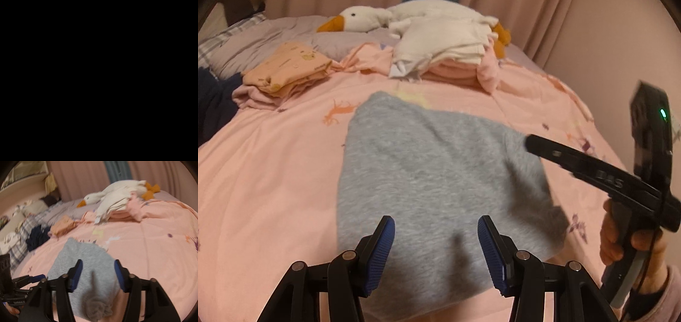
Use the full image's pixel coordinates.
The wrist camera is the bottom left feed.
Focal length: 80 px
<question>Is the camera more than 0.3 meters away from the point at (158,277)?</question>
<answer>No</answer>
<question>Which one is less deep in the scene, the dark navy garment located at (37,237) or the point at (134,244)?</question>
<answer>The point at (134,244)</answer>
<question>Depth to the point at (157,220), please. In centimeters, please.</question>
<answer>31.3 centimeters</answer>
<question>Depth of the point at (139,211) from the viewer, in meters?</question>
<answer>0.302 meters</answer>
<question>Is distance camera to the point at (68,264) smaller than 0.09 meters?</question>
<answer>No</answer>
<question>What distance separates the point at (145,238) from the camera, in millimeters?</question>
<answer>256 millimeters</answer>
